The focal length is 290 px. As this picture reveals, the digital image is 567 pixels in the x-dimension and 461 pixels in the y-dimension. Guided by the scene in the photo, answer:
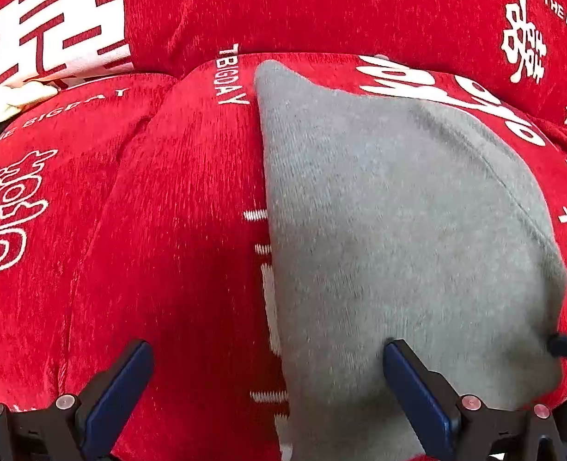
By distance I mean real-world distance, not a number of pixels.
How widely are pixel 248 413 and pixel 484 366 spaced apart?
128 millimetres

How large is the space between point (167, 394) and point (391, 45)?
20.82 inches

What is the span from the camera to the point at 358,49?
1.270ft

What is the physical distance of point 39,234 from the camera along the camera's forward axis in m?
0.185

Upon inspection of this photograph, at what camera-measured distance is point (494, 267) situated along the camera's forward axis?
0.402 feet

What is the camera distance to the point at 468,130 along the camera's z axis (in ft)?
0.629

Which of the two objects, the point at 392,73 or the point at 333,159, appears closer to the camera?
the point at 333,159

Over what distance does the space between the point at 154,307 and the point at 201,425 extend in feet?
0.253

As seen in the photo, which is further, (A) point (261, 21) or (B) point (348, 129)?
(A) point (261, 21)

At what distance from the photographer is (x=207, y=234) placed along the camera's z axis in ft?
0.588

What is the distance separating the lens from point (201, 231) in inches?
7.10

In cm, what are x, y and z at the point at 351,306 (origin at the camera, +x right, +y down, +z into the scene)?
(2.8, 3.0, 11.0)

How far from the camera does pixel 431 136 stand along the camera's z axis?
0.180m

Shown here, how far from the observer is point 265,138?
165 millimetres

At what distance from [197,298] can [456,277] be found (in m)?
0.142

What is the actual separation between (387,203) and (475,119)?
181 mm

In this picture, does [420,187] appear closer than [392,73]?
Yes

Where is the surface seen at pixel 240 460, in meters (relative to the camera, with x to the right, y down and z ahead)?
(-0.023, 0.135, 0.127)

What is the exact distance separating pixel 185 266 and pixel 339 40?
41.2 cm

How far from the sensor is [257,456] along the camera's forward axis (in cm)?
12.7

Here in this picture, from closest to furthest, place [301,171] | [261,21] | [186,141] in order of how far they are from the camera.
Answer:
[301,171]
[186,141]
[261,21]

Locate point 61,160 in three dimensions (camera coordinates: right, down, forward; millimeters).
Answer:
(-240, -85, 236)

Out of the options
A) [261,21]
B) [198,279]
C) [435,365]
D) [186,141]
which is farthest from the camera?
[261,21]
